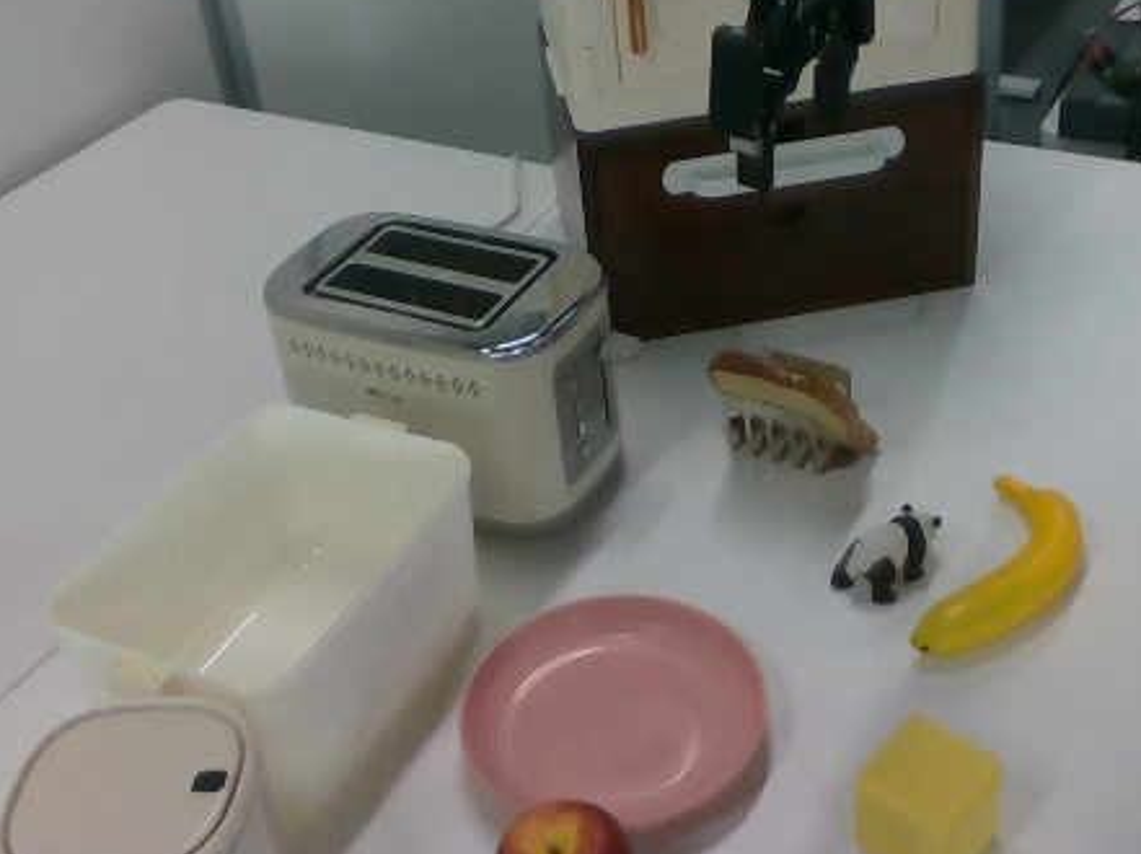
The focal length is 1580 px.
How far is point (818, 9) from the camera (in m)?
0.890
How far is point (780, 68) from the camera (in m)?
0.887
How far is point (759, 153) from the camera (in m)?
0.890
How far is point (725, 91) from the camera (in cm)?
85.9
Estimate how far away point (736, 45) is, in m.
0.844
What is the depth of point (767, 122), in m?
0.876
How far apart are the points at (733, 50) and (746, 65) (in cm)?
1.1
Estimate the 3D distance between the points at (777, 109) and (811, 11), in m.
0.058
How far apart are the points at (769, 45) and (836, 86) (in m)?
0.104
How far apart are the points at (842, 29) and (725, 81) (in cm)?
9.6
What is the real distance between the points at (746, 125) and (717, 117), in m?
0.018
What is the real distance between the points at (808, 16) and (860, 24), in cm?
7.5
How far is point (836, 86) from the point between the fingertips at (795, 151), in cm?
5.0
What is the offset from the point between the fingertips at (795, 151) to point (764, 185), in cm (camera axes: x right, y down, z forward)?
-2.2, 2.3, -3.8
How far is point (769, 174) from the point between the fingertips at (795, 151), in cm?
5.1
